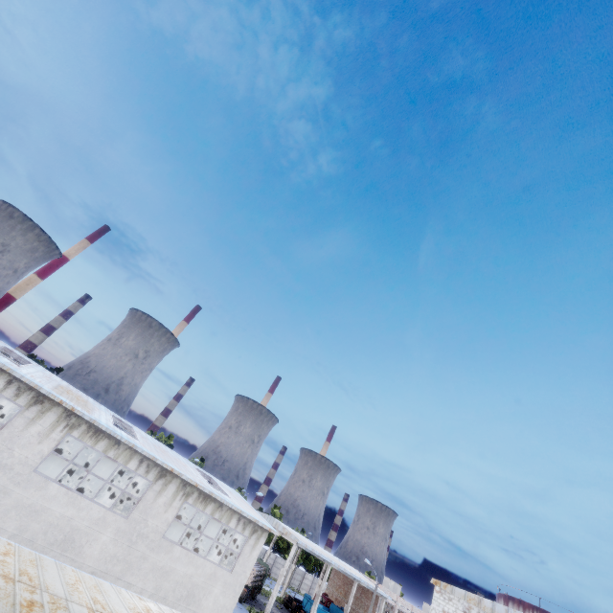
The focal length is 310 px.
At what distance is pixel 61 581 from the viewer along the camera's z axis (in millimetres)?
7449

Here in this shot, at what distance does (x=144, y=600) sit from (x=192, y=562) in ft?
38.4

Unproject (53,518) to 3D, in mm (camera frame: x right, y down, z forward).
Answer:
(-12876, 10783, 15578)

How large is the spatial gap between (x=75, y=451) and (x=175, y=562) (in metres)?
17.6

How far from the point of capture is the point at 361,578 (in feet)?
148

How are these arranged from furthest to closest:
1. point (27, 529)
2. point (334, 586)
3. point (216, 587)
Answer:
point (334, 586) > point (216, 587) > point (27, 529)

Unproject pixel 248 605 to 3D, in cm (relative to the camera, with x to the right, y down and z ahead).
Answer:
(-685, 3540, 3625)

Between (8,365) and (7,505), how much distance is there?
21.9 feet

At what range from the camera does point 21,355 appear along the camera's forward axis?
21.2 meters

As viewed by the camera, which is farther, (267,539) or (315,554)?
(267,539)

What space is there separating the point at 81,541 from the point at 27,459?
5194mm

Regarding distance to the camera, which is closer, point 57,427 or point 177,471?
point 57,427

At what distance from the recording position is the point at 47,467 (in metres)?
27.5

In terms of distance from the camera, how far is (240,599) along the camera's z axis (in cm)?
3566

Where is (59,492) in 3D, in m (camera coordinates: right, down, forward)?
(-12.81, 9.68, 15.92)

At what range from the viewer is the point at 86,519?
1634cm

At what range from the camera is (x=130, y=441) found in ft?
59.7

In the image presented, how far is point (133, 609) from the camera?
8.20m

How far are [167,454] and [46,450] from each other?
8051 mm

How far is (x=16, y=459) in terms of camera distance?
1523cm

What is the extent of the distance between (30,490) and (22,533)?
6.13 ft

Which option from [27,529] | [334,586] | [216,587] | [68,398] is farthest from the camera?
[334,586]
